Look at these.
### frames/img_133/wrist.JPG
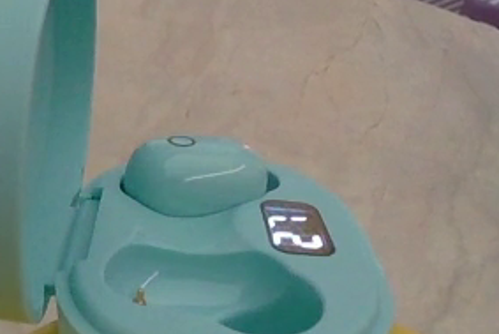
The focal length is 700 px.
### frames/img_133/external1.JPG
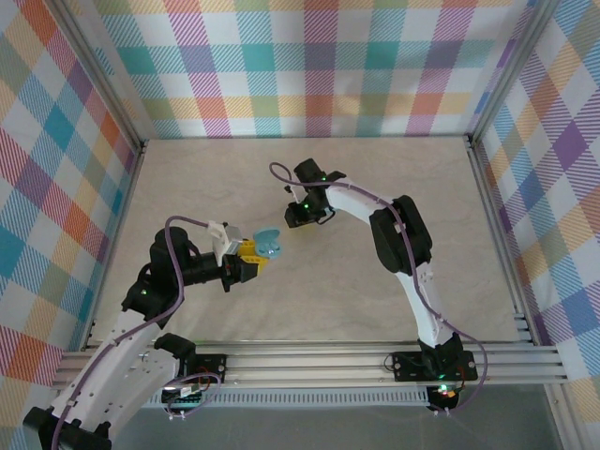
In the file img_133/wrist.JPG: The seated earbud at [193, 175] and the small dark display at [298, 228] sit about 0.016 m from each other.
